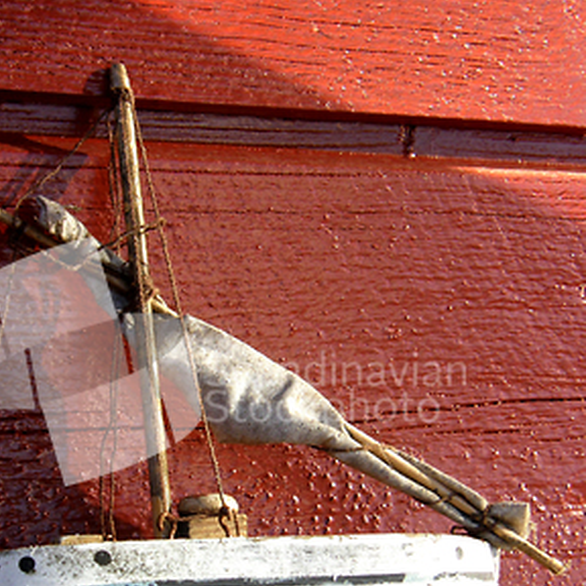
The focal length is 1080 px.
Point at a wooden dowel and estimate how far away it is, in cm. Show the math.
Position in the image: (143, 300)
Endpoints: (119, 64), (163, 536)
Size in the image = √((163 - 119)² + (536 - 64)²) = 474 px
True size ≈ 13.9 cm
Distance from the camera = focal length · true size / size in the image = 1080 · 13.9 / 474 = 31.7 cm
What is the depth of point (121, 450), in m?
0.32
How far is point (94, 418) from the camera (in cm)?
32.4
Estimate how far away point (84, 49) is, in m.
0.33
